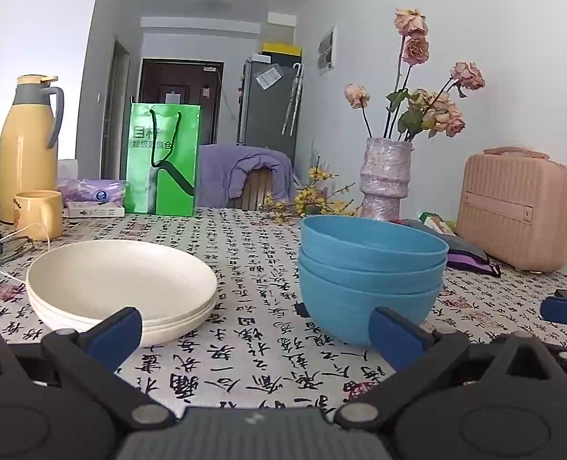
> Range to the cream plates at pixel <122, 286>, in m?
About 0.376 m from the camera.
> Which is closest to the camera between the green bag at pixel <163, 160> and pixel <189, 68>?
Closer: the green bag at pixel <163, 160>
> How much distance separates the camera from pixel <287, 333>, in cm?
Depth: 34.1 cm.
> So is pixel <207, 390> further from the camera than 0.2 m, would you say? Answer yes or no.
yes
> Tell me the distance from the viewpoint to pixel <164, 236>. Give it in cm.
It's about 63.2 cm away.
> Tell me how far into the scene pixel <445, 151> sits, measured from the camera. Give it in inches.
I'd say 45.6 in.
